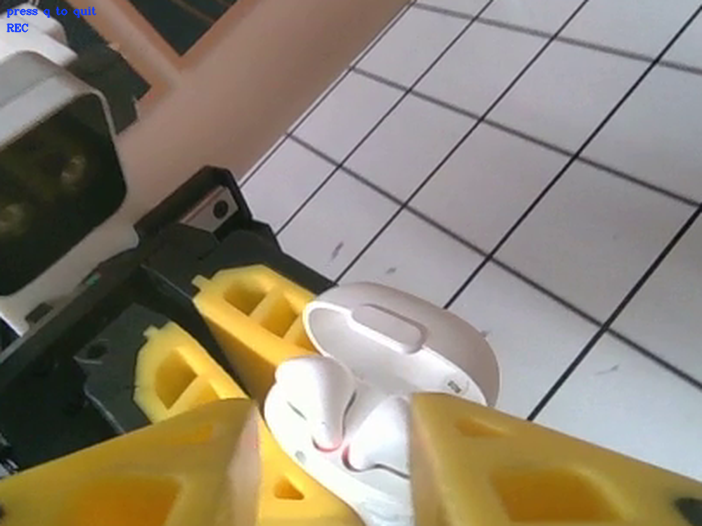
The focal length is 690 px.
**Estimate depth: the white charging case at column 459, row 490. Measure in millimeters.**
65 mm

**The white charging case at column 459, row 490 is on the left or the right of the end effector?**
Right

